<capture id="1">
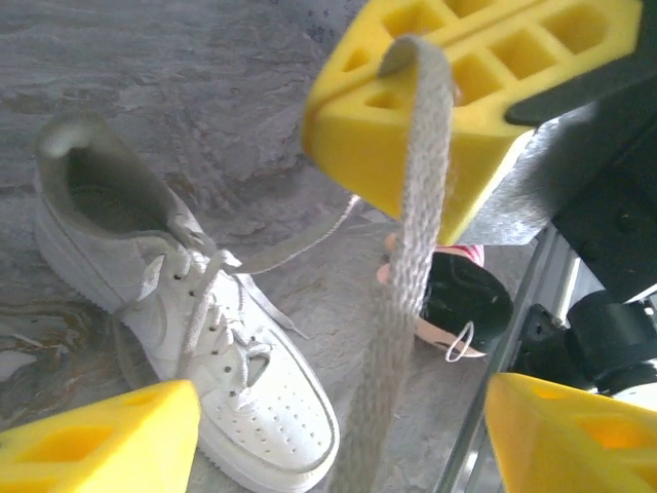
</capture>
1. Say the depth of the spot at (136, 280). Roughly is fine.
0.23m
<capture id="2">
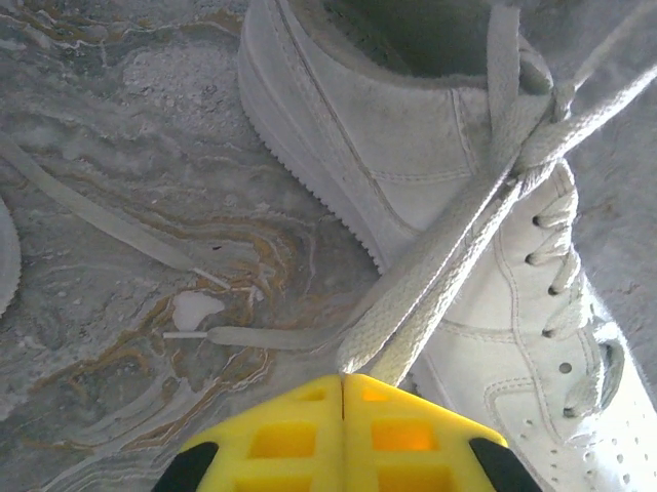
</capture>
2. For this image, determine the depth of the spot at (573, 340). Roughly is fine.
0.12m
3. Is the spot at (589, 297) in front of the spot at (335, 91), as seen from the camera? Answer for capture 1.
no
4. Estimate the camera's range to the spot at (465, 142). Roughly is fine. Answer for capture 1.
0.07m
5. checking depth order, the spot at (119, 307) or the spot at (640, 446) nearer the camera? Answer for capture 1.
the spot at (640, 446)
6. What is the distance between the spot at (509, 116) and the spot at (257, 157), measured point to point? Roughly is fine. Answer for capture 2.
0.13m
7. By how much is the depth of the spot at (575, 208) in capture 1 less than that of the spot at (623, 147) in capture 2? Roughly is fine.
0.14m
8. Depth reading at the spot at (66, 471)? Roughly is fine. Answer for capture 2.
0.15m
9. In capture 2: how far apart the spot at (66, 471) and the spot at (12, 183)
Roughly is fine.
0.12m
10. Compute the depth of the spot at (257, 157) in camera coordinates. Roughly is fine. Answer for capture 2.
0.20m
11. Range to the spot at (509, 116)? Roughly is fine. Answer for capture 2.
0.10m
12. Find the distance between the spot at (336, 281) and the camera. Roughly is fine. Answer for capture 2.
0.19m
